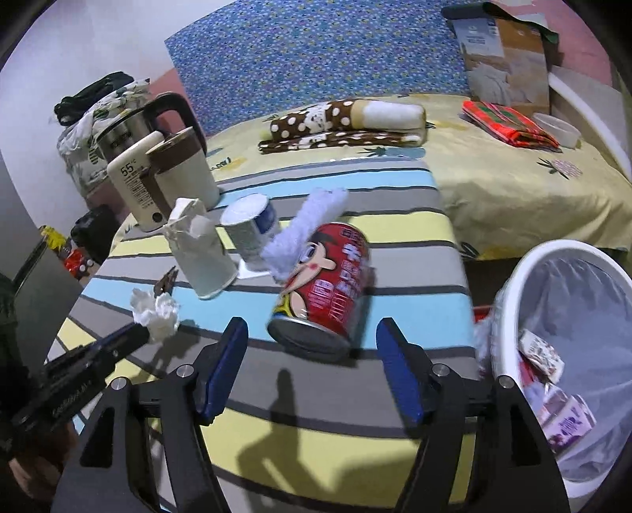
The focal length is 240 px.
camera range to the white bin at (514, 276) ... 14.2 cm.
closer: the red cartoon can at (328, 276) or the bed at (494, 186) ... The red cartoon can.
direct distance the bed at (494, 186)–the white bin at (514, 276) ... 34.8 cm.
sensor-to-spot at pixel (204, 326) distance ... 19.8 cm.
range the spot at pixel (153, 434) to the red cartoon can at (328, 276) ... 18.5 cm.
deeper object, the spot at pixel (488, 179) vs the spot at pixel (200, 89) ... The spot at pixel (200, 89).
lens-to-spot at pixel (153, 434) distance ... 12.5 cm.
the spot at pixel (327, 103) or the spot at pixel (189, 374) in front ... The spot at pixel (189, 374).
